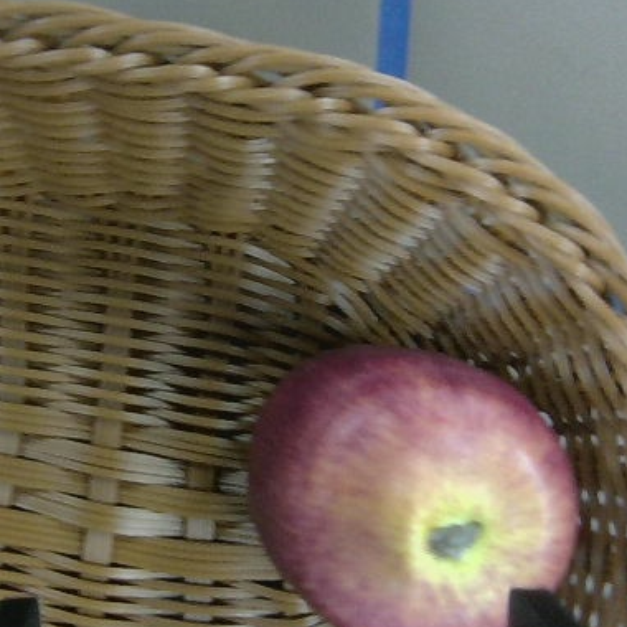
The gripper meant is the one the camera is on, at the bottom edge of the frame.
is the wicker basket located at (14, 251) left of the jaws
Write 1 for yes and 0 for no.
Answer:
1
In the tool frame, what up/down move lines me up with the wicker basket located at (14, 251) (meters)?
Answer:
Up by 0.076 meters.
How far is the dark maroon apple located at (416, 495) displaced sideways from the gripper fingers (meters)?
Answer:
Right by 0.032 meters.
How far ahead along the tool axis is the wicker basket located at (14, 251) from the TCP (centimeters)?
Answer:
7.7 centimeters.
